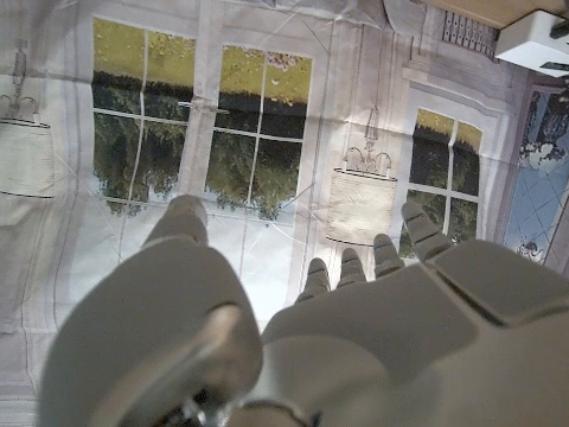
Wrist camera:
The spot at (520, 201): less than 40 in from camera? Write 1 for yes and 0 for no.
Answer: 1
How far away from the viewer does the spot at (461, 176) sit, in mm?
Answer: Approximately 466 mm
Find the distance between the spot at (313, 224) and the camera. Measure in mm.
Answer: Approximately 433 mm
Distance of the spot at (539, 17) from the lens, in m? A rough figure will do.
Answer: Approximately 0.39 m
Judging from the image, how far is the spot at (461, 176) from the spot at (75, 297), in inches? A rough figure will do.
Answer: Approximately 27 in
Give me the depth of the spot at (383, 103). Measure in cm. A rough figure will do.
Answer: Approximately 44 cm
